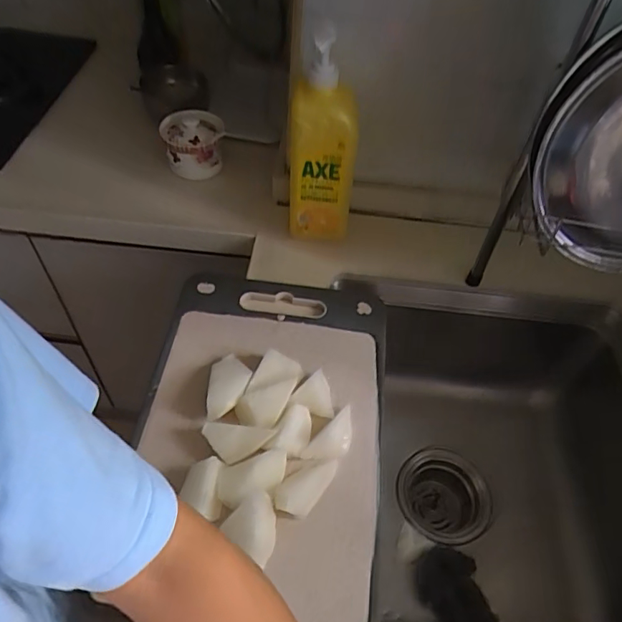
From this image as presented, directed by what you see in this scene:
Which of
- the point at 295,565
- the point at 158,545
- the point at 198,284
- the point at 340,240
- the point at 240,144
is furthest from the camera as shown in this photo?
the point at 240,144

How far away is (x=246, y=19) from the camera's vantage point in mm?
778

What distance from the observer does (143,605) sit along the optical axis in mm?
298

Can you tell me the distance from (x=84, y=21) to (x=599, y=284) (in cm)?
98.3

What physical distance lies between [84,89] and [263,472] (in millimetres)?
769

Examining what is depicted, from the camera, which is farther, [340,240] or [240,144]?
[240,144]

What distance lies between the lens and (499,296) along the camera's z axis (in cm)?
71.9

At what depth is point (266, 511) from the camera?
0.470 meters

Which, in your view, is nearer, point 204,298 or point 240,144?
point 204,298

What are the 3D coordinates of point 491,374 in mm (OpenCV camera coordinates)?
(287, 100, 802)

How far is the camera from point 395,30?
52.7cm

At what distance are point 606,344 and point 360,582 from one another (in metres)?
0.509

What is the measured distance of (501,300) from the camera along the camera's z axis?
723 millimetres

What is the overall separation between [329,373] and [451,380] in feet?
0.980

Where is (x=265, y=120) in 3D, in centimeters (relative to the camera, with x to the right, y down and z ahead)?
(-8.2, -34.3, 90.4)

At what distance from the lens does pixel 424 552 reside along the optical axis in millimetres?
693

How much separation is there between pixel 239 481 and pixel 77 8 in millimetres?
912

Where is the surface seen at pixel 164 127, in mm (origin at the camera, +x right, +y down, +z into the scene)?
(-225, -281, 771)

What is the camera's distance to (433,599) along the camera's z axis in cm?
66.6

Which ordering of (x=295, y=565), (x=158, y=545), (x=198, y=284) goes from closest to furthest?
(x=158, y=545) < (x=295, y=565) < (x=198, y=284)

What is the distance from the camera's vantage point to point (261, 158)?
2.692 ft

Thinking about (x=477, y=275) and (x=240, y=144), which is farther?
(x=240, y=144)

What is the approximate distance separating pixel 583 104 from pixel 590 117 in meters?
0.014
